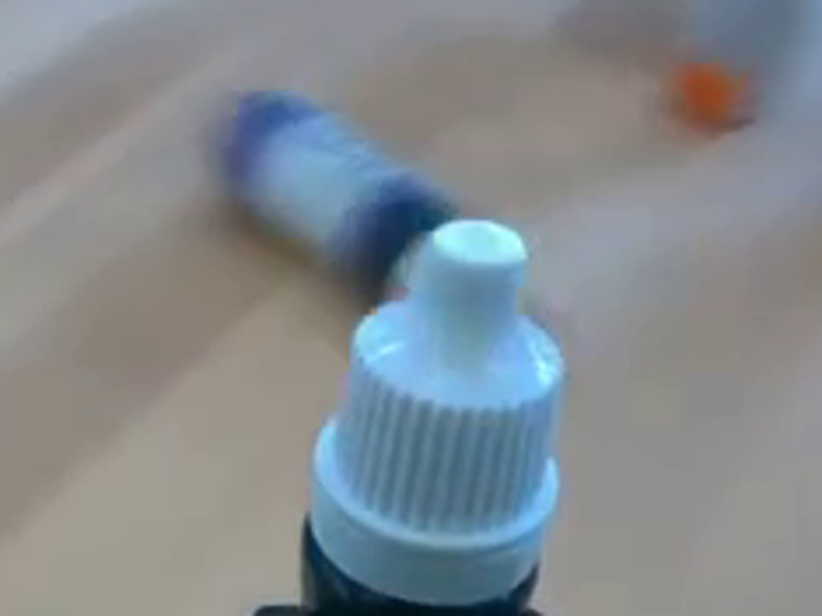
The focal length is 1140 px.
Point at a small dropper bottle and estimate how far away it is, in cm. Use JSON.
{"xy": [435, 460], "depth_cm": 7.9}
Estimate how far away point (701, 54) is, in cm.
37.5
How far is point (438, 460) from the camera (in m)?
0.079
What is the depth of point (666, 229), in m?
0.361
